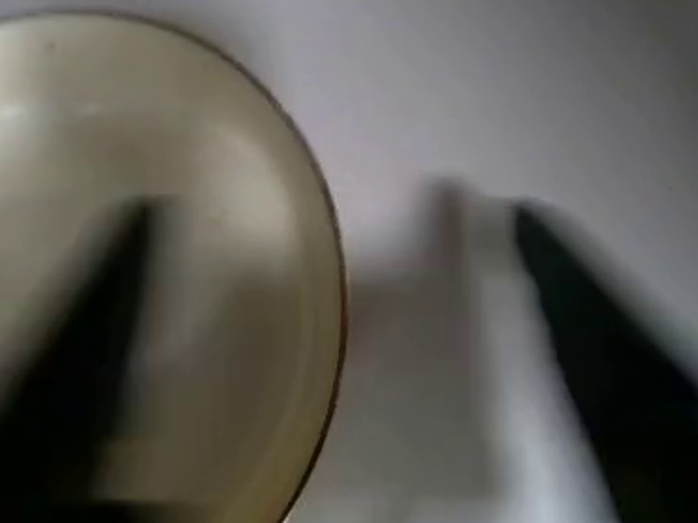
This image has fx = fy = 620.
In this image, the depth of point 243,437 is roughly 14.5 cm.
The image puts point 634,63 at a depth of 16.2 cm.
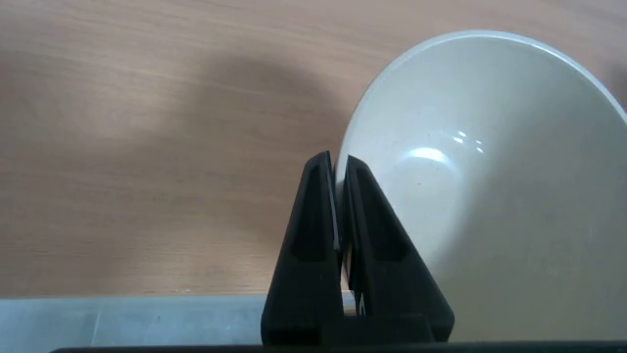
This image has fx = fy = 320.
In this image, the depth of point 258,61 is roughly 25.4 cm.
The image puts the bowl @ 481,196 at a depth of 18.5 cm.
